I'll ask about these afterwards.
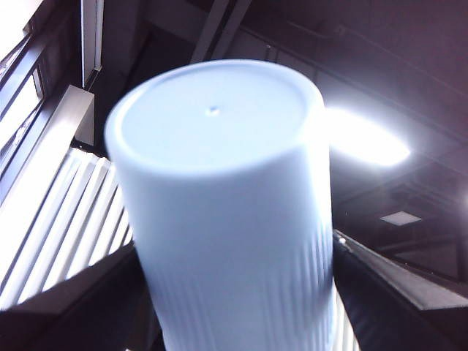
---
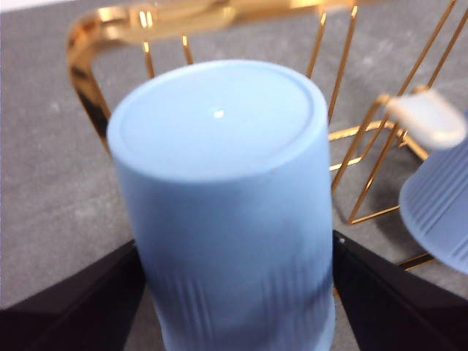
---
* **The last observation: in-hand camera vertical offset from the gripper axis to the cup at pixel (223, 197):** 42 mm up
